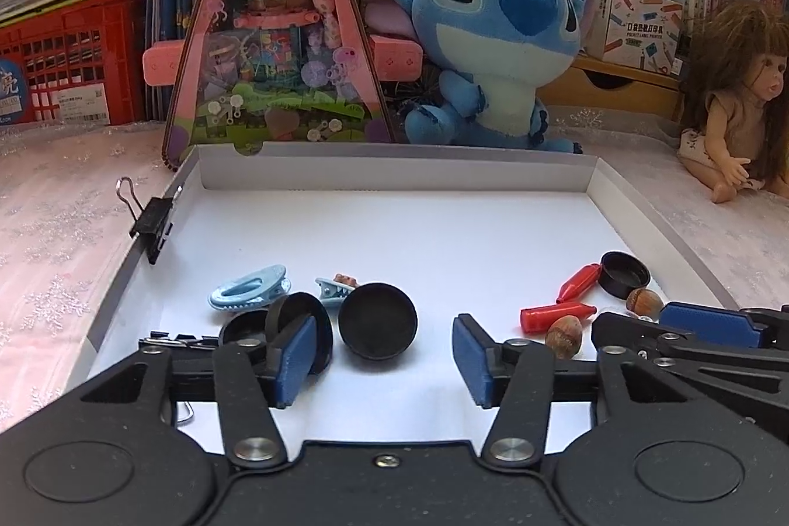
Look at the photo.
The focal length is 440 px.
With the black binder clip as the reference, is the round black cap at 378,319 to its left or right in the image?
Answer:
right
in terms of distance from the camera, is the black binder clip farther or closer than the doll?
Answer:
closer
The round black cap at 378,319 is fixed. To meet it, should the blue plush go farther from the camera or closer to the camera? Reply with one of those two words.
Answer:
closer
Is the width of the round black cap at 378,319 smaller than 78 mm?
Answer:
yes
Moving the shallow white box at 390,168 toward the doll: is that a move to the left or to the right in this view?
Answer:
right
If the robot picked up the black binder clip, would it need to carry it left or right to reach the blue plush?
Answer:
right
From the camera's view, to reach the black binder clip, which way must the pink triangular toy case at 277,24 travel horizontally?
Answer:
left
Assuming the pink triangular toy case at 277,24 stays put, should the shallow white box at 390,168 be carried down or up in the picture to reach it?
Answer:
up
